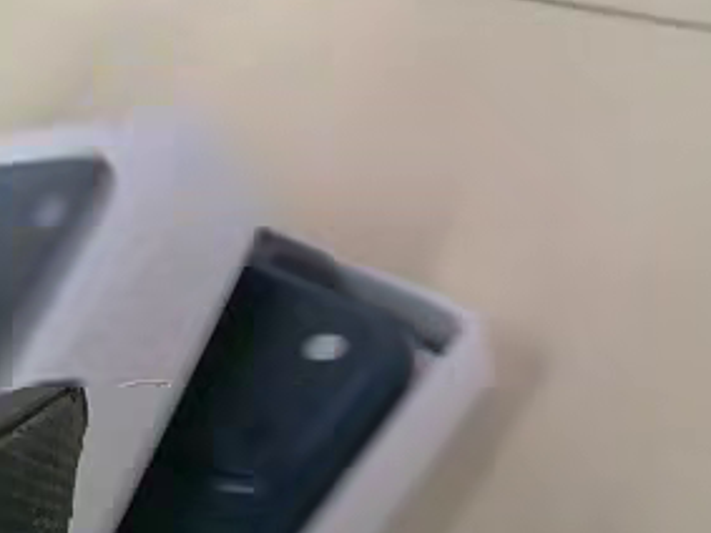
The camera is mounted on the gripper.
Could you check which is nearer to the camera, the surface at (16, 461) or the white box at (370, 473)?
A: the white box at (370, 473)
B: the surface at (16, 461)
B: the surface at (16, 461)
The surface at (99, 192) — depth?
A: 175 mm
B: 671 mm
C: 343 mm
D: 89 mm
A: 175 mm
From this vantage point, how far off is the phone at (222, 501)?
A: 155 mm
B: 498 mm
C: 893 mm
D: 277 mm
A: 155 mm
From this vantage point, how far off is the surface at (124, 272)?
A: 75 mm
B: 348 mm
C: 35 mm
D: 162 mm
D: 162 mm
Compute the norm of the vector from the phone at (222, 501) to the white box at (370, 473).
25 mm.
